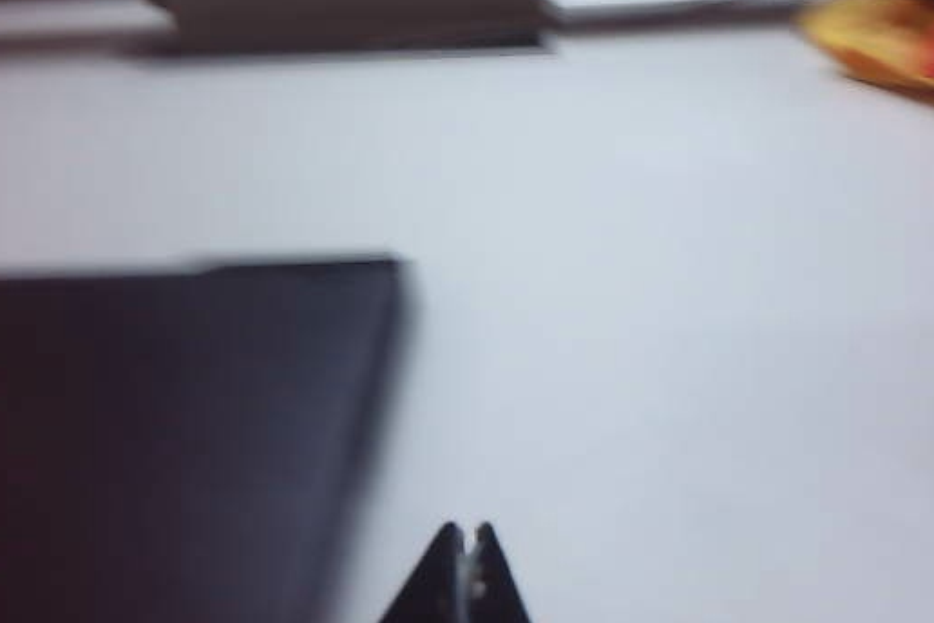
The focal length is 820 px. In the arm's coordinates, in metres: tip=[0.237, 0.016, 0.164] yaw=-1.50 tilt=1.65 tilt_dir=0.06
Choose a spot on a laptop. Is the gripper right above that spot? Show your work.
Laptop: at (160, 433)
Spot straight below the gripper: below the image
Offset right in the image ≈ -0.146 m
Offset up in the image ≈ 0.159 m
Image right, in the arm's axes = (cos(yaw), sin(yaw)) = (cos(-1.50), sin(-1.50)) = (0.071, -0.997)
Image up, in the arm's axes = (-sin(yaw), cos(yaw)) = (0.997, 0.071)
Move = offset right × image right + offset up × image up = -0.146 × (0.071, -0.997) + 0.159 × (0.997, 0.071) = (0.148, 0.157) m
Goal = tip + move = (0.237, 0.016) + (0.148, 0.157) = (0.385, 0.173) m
Distance to move = √(0.148² + 0.157²) = 0.216 m
Lined up (within 0.02 m)? 0.216 ≥ 0.02, so no
